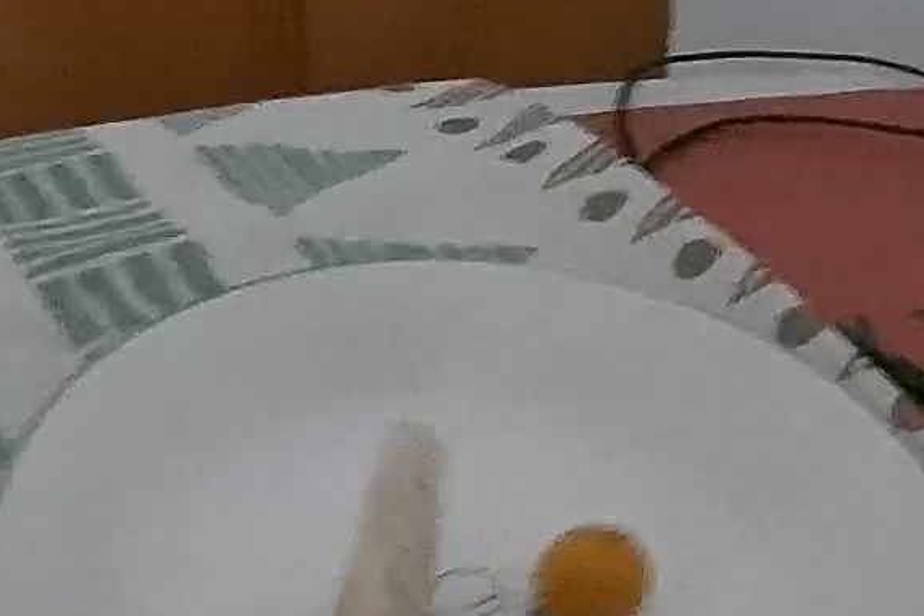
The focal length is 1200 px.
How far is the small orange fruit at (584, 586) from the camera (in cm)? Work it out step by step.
Real size ≈ 2.5 cm
Edges: (532, 586), (650, 586)
Size in the image = 650 - 532 = 118 px
Depth = focal length × real size / size in the image = 1200 × 2.5 / 118 = 25.4 cm
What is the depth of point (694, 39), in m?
1.08
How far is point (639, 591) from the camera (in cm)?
24.3
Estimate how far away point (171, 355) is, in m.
0.27
